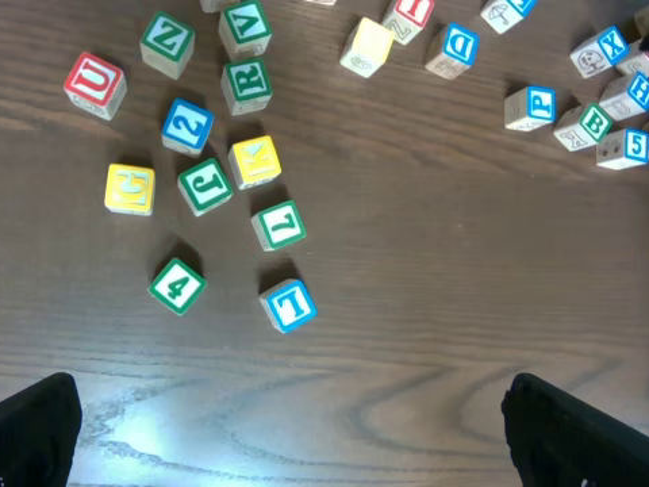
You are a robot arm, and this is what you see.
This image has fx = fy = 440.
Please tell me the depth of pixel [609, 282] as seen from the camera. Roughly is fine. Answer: about 46 cm
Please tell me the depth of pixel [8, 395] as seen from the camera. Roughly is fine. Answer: about 29 cm
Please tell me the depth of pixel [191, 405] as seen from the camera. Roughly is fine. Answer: about 33 cm
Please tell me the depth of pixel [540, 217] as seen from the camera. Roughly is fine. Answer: about 44 cm
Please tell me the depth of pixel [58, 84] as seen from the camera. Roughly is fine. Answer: about 31 cm
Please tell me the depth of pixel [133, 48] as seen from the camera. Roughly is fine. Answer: about 33 cm
